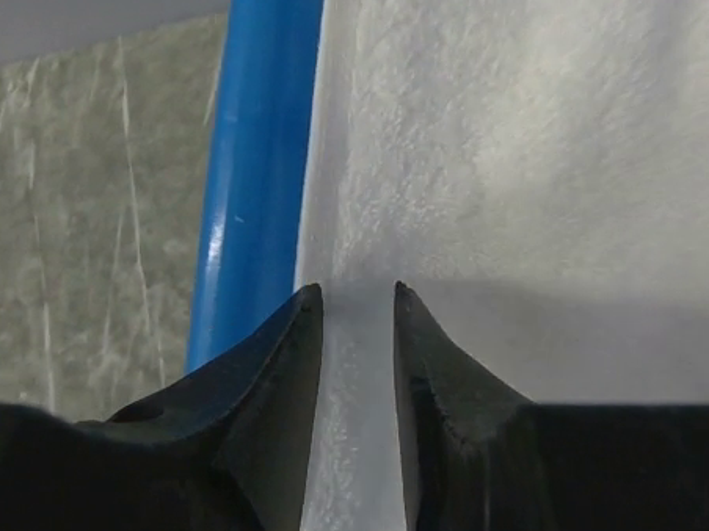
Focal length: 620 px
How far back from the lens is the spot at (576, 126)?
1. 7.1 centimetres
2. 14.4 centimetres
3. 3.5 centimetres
2.
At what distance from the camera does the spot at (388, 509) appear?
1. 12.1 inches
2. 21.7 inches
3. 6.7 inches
3.
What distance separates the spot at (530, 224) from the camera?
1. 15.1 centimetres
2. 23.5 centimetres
1.
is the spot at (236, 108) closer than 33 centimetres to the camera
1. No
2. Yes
2.
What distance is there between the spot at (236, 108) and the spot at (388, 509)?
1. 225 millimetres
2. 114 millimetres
2.
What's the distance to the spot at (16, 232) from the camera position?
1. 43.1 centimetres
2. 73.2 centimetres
1.
